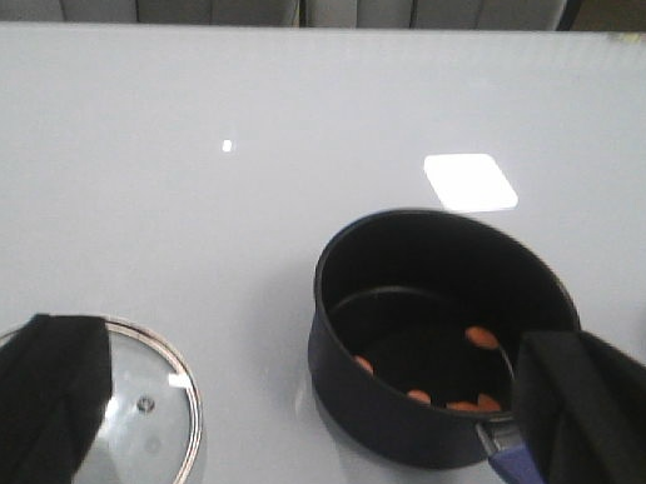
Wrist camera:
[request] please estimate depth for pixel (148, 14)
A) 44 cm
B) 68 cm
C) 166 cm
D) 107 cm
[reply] D
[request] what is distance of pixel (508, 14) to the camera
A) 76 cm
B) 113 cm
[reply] B
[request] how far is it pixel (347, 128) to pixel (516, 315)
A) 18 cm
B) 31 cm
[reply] B
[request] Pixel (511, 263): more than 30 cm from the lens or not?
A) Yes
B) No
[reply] A
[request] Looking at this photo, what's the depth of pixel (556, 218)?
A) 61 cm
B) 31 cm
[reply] A
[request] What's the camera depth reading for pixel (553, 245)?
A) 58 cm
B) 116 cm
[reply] A
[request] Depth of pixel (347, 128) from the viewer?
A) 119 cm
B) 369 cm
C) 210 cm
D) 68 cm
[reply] D
